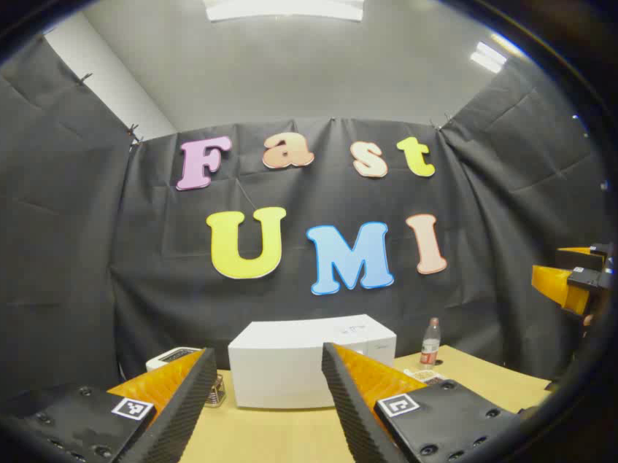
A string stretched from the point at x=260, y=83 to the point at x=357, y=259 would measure 90.7 inches.
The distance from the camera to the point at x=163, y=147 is 42.5 inches.
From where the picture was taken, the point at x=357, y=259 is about 38.9 inches away.
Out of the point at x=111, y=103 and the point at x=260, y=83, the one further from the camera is the point at x=260, y=83.
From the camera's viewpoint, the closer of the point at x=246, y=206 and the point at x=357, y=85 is the point at x=246, y=206.
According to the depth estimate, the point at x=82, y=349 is 17.8 inches from the camera.
